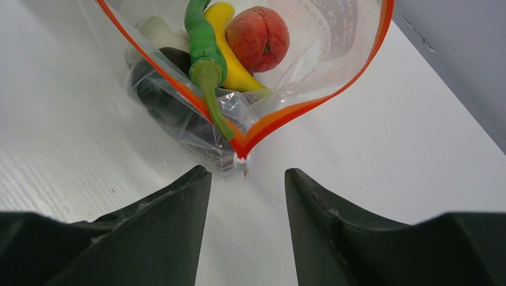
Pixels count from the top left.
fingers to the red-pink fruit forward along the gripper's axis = 5.9 inches.
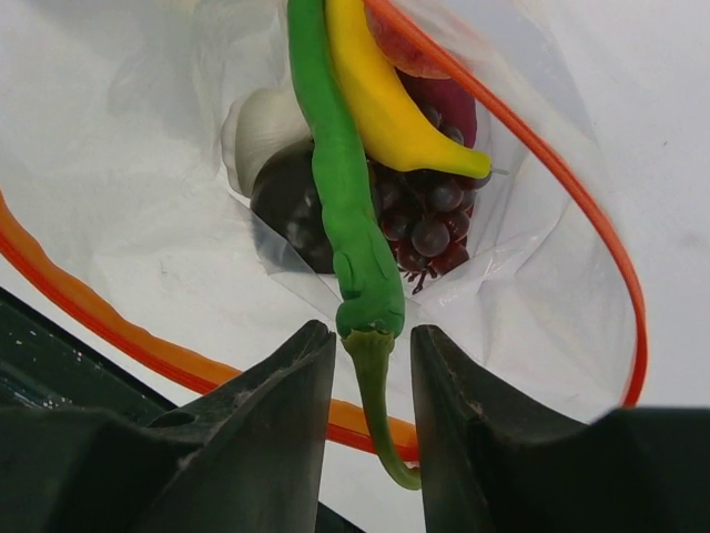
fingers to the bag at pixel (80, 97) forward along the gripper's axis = 7.5 inches.
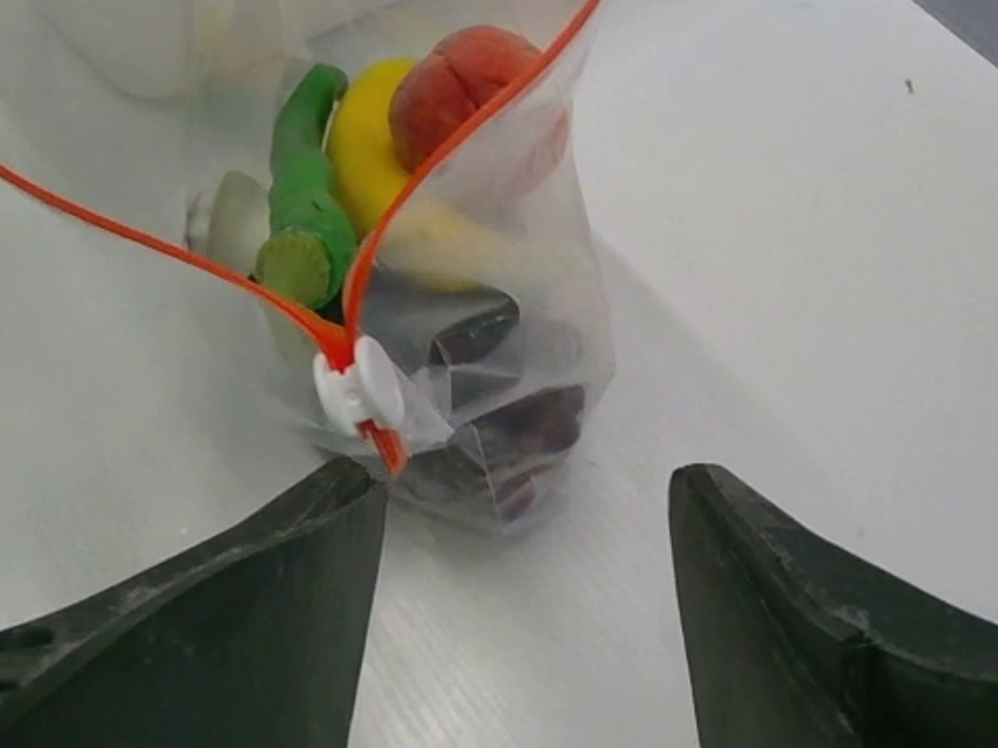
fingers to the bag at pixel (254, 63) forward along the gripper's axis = 12.5 inches.
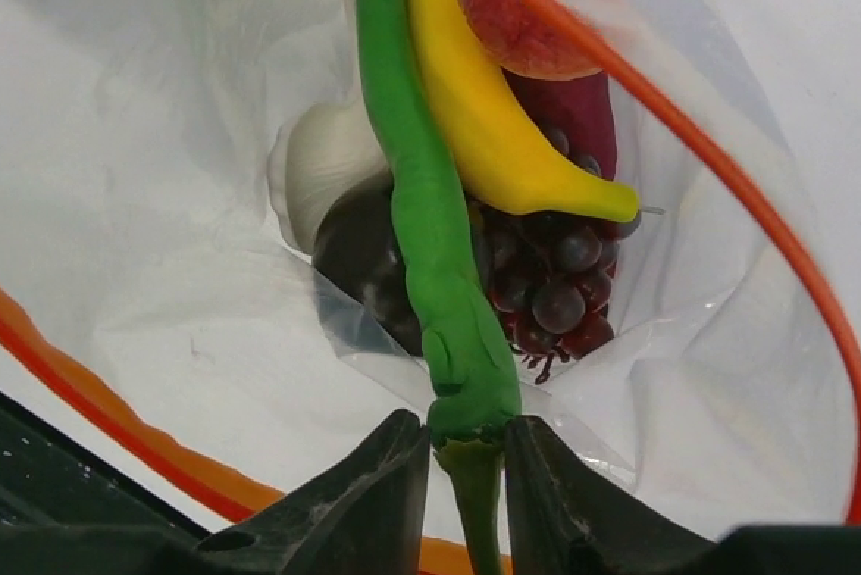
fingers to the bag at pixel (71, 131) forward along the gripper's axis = 7.2 inches.
